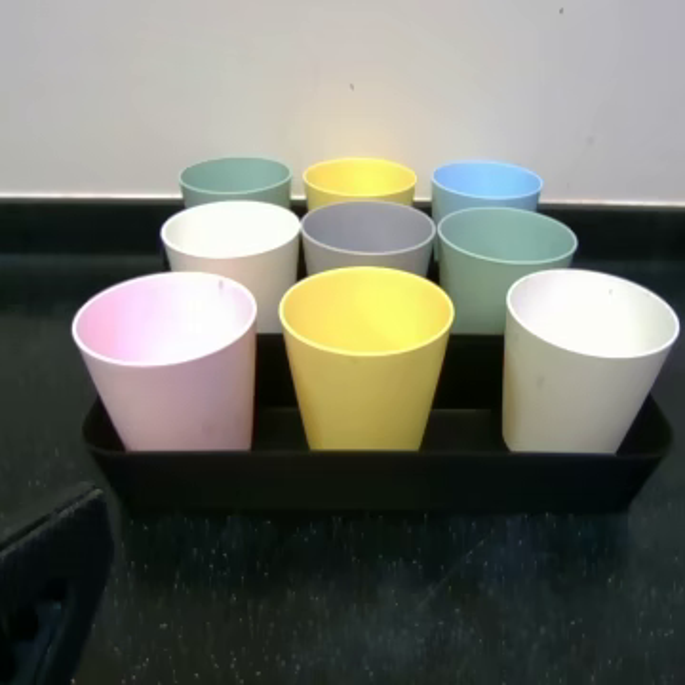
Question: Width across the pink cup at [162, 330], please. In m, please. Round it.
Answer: ~0.07 meters.

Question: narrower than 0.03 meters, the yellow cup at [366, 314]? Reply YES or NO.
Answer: NO.

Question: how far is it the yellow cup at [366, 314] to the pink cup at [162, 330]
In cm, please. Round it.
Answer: ~10 centimeters.

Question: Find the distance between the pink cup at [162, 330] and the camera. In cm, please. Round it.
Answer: ~30 centimeters.

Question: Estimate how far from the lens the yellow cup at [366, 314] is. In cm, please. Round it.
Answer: ~32 centimeters.

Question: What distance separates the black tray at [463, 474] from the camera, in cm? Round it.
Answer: ~28 centimeters.

